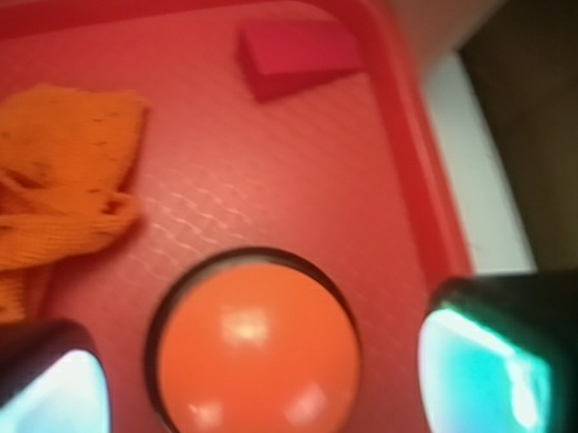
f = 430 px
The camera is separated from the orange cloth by 13.9 cm.
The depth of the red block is 19.6 cm.
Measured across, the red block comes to 3.3 cm.
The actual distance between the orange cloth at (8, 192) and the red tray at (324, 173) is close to 13.0 cm.
